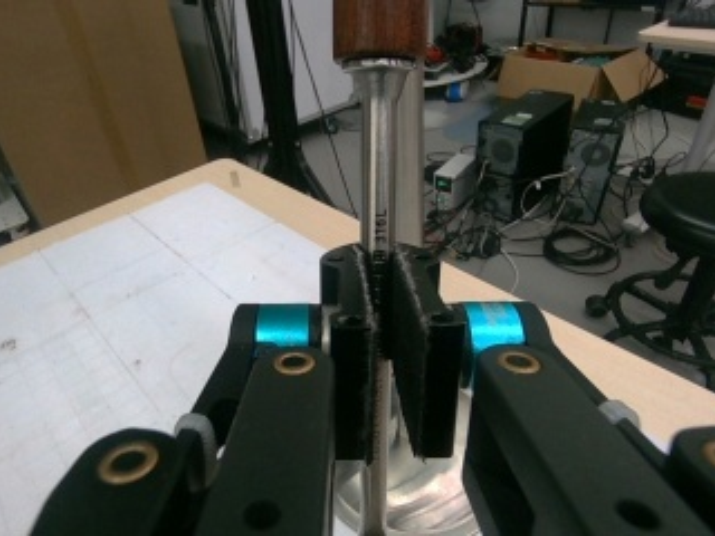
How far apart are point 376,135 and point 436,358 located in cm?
4.7

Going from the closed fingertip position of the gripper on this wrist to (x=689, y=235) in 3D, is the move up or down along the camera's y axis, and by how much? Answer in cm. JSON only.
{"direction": "up", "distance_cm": 6.6}

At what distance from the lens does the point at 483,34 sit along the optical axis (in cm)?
313.0

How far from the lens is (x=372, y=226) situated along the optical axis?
10.6 centimetres

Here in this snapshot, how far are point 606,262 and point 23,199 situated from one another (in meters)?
2.177

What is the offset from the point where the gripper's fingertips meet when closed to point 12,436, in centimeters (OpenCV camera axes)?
(-29.2, 13.6, 27.6)

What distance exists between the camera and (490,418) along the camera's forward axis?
0.066m

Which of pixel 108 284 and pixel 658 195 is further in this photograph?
pixel 658 195

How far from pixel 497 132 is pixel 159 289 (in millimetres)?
1377

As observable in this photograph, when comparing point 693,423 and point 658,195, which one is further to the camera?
point 658,195

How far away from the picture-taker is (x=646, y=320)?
51.71 inches

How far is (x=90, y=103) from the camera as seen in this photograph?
1.723 meters

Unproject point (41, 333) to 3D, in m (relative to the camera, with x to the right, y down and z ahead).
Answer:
(-0.335, 0.070, 0.491)

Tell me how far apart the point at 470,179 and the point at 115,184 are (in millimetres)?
1401

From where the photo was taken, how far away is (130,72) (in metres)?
1.764

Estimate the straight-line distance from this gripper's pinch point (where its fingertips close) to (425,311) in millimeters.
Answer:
33

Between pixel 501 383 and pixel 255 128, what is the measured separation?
199.9 centimetres

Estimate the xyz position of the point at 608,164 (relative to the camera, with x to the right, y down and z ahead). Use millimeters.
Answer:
(802, -334, 1605)

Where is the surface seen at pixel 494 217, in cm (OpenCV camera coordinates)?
(48.8, -18.0, 177.2)

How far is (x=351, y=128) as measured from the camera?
2.630 m

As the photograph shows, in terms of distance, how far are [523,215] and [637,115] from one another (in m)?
1.238

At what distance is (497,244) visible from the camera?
1645mm

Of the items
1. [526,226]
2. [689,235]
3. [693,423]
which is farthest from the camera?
[526,226]

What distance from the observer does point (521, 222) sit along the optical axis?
179.1 centimetres

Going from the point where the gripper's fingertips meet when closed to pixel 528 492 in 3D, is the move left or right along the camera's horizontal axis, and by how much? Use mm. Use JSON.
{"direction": "right", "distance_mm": 18}

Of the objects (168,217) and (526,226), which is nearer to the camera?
(168,217)

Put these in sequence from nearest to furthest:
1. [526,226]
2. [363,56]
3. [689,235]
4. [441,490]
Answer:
1. [363,56]
2. [441,490]
3. [689,235]
4. [526,226]
